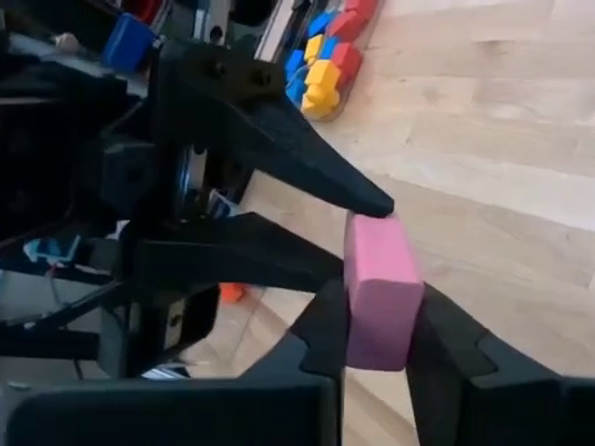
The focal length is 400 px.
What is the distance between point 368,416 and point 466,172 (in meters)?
0.288

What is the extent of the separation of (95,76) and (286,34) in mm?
701

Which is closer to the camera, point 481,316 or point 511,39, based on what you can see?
point 481,316

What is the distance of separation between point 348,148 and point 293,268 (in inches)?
18.30

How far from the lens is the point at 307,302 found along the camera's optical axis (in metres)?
0.548

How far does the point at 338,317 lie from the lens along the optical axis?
0.080 meters

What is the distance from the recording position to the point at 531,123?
39.0 cm

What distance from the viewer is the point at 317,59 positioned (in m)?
0.632

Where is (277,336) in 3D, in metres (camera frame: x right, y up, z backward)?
(-0.027, -0.159, -0.570)

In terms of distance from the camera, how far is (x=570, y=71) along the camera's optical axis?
37.5 centimetres

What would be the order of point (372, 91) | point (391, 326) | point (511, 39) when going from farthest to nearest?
point (372, 91) → point (511, 39) → point (391, 326)

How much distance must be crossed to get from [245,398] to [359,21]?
67.8 centimetres

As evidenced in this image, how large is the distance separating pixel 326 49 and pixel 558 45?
1.103 feet

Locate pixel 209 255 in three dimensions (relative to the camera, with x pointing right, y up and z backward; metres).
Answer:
(-0.031, -0.012, -0.149)

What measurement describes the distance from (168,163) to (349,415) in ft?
1.284

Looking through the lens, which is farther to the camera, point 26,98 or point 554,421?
point 26,98

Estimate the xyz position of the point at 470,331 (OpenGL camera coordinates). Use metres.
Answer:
(0.032, -0.020, -0.071)

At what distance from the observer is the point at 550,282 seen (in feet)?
1.097

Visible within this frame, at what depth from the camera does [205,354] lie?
686 mm

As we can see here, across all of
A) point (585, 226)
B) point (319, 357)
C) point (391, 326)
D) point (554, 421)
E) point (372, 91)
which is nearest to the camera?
point (554, 421)

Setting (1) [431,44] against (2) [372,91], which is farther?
(2) [372,91]

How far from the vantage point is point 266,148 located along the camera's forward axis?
0.431 ft

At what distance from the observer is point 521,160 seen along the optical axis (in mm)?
386
